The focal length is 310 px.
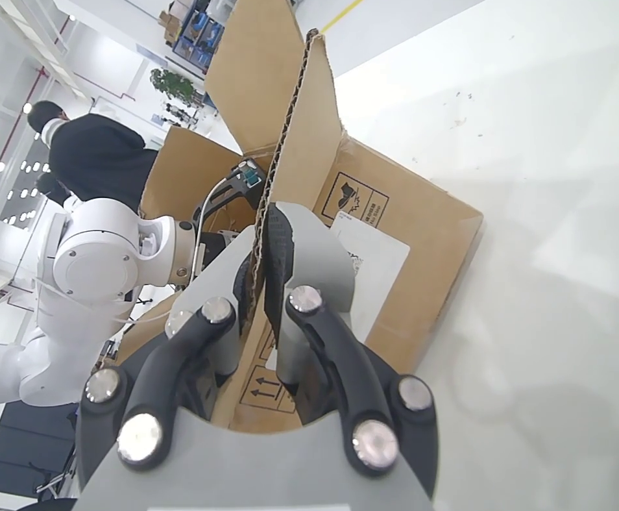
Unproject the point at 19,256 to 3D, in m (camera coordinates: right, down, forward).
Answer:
(-6.751, 0.090, 6.264)

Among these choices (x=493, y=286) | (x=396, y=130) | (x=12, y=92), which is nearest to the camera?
(x=493, y=286)

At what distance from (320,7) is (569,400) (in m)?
4.033

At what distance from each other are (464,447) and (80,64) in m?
8.864

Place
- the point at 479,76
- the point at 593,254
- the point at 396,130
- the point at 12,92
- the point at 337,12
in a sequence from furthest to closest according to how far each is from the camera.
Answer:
the point at 12,92
the point at 337,12
the point at 396,130
the point at 479,76
the point at 593,254

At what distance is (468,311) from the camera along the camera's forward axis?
285 millimetres

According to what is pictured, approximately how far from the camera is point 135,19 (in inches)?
191.48

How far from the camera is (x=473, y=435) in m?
0.247

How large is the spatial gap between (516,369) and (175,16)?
6.753m

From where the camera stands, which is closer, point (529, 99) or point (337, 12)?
point (529, 99)

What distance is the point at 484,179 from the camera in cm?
31.5

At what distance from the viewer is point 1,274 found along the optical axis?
6.183 metres

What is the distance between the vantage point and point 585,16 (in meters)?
0.272

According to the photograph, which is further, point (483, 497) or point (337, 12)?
point (337, 12)

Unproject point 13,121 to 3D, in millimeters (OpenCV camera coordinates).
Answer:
(-6981, -3134, 5996)

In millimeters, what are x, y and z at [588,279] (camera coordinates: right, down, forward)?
(188, 17, 225)

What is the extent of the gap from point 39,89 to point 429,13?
883.1 cm

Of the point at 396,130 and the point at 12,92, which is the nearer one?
the point at 396,130

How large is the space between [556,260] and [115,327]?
0.414 metres

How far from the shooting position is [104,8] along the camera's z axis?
15.098ft

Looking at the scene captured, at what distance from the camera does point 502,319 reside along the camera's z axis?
26.1cm

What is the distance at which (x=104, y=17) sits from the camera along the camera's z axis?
4.649 m

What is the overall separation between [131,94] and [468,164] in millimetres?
8237
